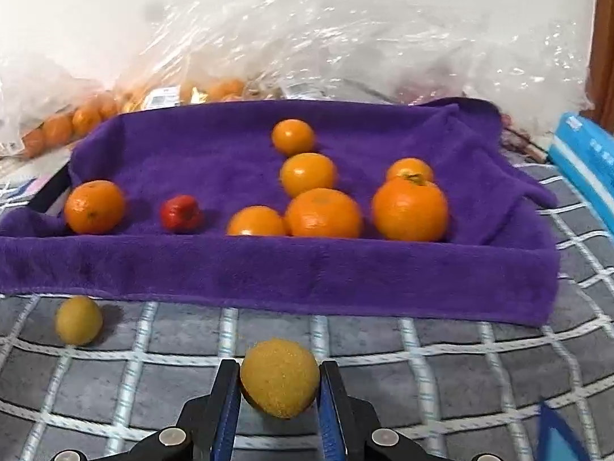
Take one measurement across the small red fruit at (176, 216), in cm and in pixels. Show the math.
Physical size: about 2.4 cm
Edges: (162, 224), (198, 206)
Size in pixels = sqrt((198 - 162)^2 + (224 - 206)^2) = 40 px
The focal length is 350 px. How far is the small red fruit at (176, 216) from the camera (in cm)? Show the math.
Depth = focal length * physical size / size in pixels = 350 * 2.4 / 40 = 21.0 cm
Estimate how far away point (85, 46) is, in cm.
36.4
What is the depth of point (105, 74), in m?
0.398
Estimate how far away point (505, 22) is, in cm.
30.6
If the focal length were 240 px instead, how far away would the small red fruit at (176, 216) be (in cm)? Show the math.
Depth = focal length * physical size / size in pixels = 240 * 2.4 / 40 = 14.4 cm
